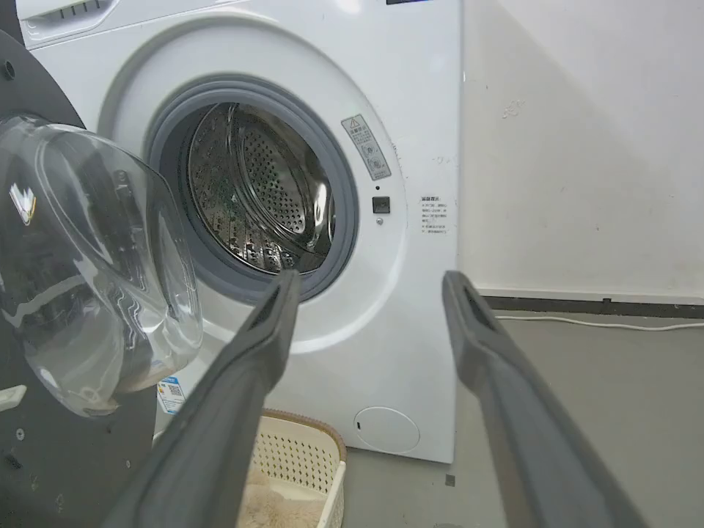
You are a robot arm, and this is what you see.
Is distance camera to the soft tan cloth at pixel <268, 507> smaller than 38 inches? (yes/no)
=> yes
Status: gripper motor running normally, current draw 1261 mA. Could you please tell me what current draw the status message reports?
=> The reported current draw is 1261 mA.
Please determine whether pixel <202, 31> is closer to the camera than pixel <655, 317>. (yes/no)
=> yes
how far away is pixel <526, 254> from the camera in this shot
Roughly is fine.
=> 37 inches
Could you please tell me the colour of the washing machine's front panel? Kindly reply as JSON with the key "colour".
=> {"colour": "white"}
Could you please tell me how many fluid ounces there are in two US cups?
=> 16 US fluid ounces
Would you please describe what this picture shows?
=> A gripper's two grey fingers reach towards a white front-loading washing machine with its door open, and a basket holding some tan fabric sits on the floor below.
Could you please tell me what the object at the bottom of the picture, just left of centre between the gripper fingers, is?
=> A cream-coloured basket
